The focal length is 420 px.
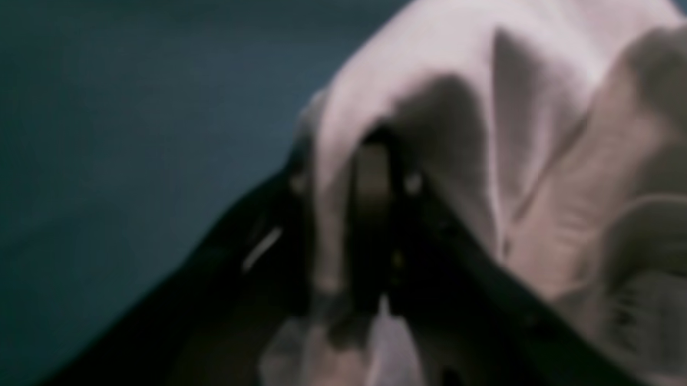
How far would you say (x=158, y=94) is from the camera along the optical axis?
129mm

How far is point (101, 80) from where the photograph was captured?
0.409ft

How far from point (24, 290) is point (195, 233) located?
0.157 ft

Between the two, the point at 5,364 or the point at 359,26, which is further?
the point at 359,26

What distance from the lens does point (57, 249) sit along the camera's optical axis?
0.393 ft

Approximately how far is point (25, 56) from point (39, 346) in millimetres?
82

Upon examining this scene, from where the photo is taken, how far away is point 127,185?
0.126 meters

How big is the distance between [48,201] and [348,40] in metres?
0.106

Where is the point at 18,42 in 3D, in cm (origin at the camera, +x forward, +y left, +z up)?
(11.9, 9.2, 4.2)

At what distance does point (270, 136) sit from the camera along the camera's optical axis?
13.9cm

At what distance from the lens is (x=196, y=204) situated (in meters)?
0.131

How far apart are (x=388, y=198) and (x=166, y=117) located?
0.257 ft

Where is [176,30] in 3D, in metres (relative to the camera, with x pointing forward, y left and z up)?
(0.132, 0.052, 0.051)

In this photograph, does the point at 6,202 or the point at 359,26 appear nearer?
the point at 6,202

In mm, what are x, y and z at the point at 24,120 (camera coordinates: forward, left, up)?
(119, 90, 20)

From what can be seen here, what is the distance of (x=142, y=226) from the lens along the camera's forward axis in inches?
4.97

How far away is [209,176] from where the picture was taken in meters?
0.132

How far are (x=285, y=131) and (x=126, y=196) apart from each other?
0.172ft

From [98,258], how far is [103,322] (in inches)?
0.74

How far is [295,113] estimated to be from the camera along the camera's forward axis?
14.1cm
